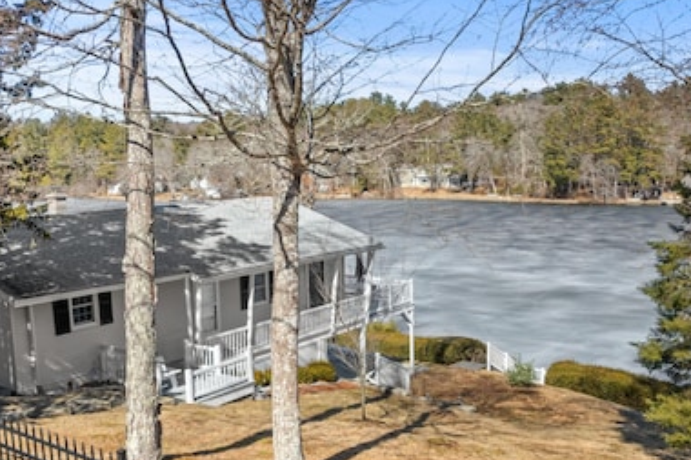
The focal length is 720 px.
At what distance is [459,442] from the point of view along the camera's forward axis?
12443 mm

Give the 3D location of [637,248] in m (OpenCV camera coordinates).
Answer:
(20.58, 1.26, 49.10)

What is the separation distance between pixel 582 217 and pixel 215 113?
66.4m

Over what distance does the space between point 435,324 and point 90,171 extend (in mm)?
21444

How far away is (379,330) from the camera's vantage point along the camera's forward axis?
27440mm

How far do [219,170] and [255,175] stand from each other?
1441 mm

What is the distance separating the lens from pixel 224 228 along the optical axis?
22158 millimetres

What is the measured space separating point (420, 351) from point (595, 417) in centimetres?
819

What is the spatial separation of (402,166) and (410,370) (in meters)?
12.6

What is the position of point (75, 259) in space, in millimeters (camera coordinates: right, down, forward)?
(-6283, 716, 17285)

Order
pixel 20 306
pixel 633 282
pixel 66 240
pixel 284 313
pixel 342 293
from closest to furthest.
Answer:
pixel 284 313
pixel 20 306
pixel 66 240
pixel 342 293
pixel 633 282

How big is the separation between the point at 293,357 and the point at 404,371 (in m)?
13.1

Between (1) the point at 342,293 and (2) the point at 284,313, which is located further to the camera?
(1) the point at 342,293

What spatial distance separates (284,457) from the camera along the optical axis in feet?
28.7

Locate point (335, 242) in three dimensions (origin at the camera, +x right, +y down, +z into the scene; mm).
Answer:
(-289, 424, 22695)

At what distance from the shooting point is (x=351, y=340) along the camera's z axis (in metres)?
23.3

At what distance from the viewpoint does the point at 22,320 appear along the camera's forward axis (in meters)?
15.9

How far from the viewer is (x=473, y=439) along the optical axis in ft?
42.7

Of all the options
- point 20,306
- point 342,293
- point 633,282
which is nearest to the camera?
point 20,306

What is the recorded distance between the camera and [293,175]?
8.14m

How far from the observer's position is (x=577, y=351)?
25722mm

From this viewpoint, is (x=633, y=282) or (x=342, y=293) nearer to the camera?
(x=342, y=293)

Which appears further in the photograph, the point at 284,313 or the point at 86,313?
the point at 86,313
